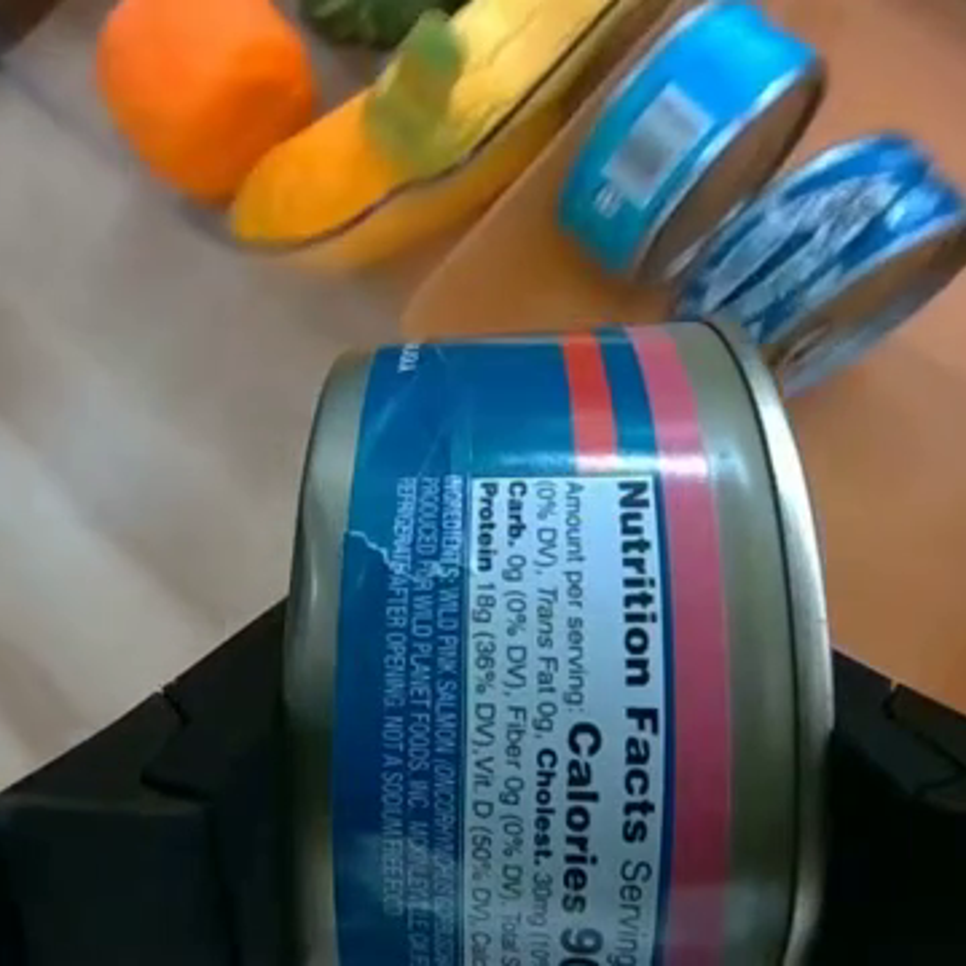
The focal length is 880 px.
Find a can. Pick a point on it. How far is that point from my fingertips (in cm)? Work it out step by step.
Where the fingertips would meet: pixel (519, 625), depth: about 10.9 cm
Can: pixel (562, 658), depth: about 7.0 cm
Forward = object depth - fingertip depth = 7.0 - 10.9 = -3.9 cm
Right of the fingertips: about 0.0 cm
Down from the fingertips: about -0.4 cm
Straight-line distance = sqrt(forward^2 + right^2 + down^2) = sqrt((-3.9)^2 + 0.0^2 + (-0.4)^2) = 3.9 cm
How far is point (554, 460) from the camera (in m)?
0.077
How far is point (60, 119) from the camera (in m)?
0.365
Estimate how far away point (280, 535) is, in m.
0.306
